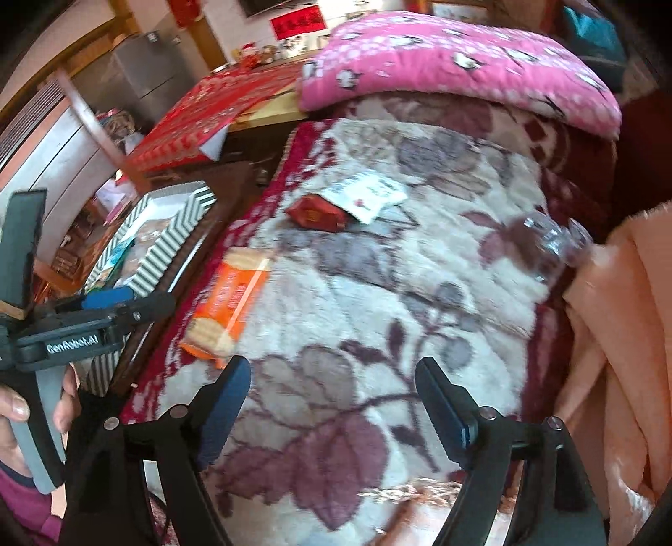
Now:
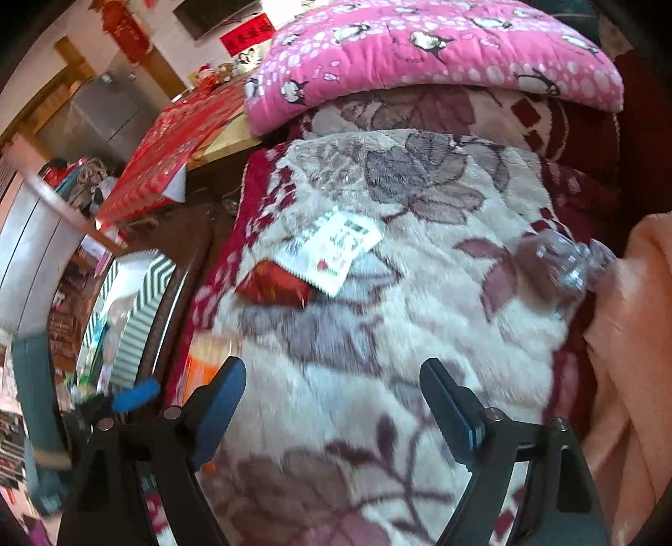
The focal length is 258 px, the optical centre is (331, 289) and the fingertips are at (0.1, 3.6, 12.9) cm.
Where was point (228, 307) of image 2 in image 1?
[266, 230]
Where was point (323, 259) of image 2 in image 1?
[360, 199]
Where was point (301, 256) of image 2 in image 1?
[342, 194]
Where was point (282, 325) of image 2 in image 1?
[316, 244]
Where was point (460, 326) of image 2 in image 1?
[462, 265]
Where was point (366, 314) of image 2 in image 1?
[388, 244]
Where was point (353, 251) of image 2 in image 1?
[384, 198]
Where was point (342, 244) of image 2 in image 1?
[376, 192]
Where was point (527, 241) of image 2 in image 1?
[519, 218]
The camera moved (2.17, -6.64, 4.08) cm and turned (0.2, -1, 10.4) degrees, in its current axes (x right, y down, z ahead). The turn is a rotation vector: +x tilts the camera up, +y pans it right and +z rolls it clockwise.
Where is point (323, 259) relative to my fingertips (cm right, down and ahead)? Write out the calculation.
Match in image 1: (360, 199)
Lens distortion: too large to triangulate
Depth by eye ≈ 19.3 cm
Right of the camera = (x - centre x) * depth / focal length = (323 - 331) * 19.3 / 258 = -0.6 cm
Down from the camera = (y - centre y) * depth / focal length = (259 - 289) * 19.3 / 258 = -2.2 cm
From the fingertips = (right, down, depth) - fingertips = (-0.6, -2.2, 19.3) - (0.1, 3.6, 12.9) = (-0.7, -5.8, 6.4) cm
If I closed now, would that point be between the fingertips? no
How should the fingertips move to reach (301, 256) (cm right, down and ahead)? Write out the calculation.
Match in image 1: (342, 194)
Lens distortion: too large to triangulate
Depth by eye ≈ 19.7 cm
Right of the camera = (x - centre x) * depth / focal length = (301 - 331) * 19.7 / 258 = -2.3 cm
Down from the camera = (y - centre y) * depth / focal length = (256 - 289) * 19.7 / 258 = -2.5 cm
From the fingertips = (right, down, depth) - fingertips = (-2.3, -2.5, 19.7) - (0.1, 3.6, 12.9) = (-2.4, -6.1, 6.8) cm
If I closed now, would that point be between the fingertips? no
